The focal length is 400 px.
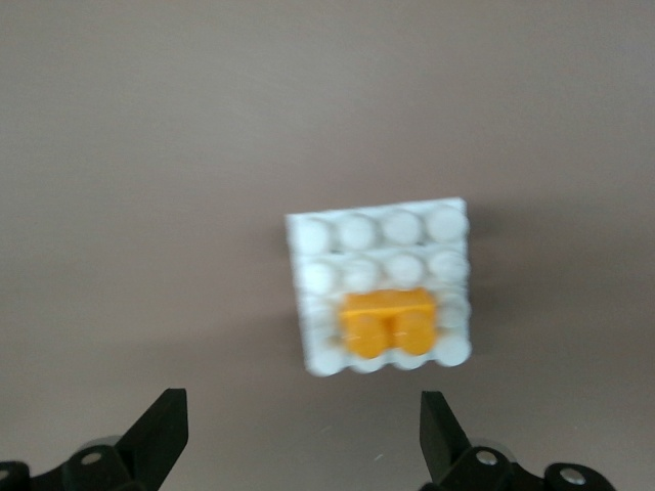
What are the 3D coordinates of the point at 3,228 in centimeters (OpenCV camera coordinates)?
(-26.3, -1.7, 31.6)

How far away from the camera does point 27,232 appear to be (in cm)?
31.6

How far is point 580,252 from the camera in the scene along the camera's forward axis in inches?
11.85

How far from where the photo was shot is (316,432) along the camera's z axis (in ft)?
1.151

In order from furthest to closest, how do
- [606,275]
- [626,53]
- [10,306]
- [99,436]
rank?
[99,436] > [10,306] > [606,275] > [626,53]

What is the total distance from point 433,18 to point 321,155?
0.389 ft

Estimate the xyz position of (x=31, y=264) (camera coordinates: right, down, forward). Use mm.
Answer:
(-246, 12, 323)

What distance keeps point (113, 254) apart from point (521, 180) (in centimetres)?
32.1

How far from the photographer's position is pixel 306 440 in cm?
35.4

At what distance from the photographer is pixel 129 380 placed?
0.346 m

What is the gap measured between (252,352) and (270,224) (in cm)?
11.1

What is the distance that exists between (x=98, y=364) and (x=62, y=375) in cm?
3.7

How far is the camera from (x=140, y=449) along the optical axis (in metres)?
0.114

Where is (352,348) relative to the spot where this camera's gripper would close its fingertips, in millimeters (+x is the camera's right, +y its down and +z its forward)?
(25, 4, 103)

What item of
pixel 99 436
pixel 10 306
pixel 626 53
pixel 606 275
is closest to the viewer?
pixel 626 53

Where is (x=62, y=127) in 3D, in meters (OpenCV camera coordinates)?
(-0.200, -0.092, 0.294)

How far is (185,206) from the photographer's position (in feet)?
1.002

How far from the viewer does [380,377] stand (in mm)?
335

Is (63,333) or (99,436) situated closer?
(63,333)

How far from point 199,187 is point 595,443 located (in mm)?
397

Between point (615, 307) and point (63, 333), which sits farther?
point (63, 333)

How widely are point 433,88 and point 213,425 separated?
1.091 ft

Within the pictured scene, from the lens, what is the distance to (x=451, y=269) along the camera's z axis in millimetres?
287

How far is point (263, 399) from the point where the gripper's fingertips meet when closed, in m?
0.199

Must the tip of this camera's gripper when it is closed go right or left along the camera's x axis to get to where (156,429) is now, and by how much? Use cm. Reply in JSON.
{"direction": "left", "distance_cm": 4.4}

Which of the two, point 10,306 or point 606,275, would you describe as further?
point 10,306

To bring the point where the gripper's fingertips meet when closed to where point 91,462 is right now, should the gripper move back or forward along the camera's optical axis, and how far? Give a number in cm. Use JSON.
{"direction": "back", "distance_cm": 6.4}
